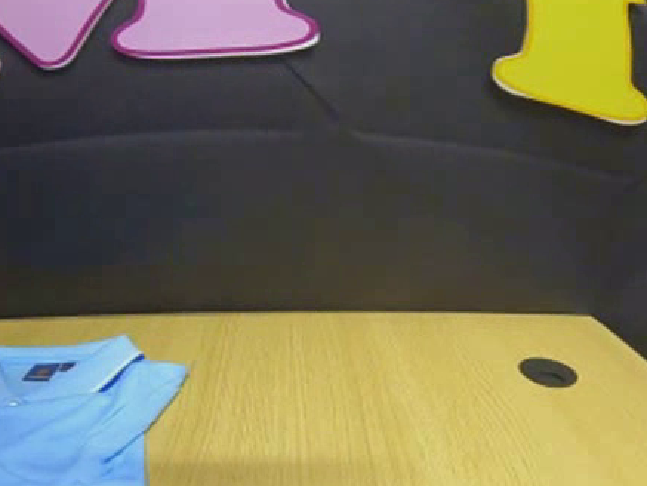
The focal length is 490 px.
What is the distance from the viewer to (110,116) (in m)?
0.363

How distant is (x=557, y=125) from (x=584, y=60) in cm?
8.4

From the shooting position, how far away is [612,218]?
47.8cm

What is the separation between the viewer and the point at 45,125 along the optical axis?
0.354 meters

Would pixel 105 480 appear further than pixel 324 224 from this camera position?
No

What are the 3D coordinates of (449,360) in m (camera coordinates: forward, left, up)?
(0.428, -0.123, -0.121)

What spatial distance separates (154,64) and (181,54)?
24 mm

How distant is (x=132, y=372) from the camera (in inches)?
13.85

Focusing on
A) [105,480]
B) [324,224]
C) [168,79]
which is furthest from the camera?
[324,224]

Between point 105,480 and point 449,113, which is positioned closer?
point 105,480

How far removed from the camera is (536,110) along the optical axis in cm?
40.2

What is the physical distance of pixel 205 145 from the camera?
39.3cm

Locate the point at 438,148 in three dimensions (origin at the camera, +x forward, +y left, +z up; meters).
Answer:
(0.421, -0.106, 0.101)

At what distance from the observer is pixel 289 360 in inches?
16.20

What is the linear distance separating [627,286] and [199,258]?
0.530 metres

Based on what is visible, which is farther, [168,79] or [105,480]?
[168,79]

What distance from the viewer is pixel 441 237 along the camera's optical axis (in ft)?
1.554

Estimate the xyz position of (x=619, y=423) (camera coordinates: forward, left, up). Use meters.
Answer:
(0.329, -0.268, -0.152)

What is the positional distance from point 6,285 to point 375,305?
41.2cm

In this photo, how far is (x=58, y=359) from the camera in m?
0.375

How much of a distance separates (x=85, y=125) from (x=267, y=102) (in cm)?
15.4

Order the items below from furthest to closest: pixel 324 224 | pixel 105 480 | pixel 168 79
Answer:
pixel 324 224
pixel 168 79
pixel 105 480

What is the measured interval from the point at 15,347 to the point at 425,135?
450 millimetres
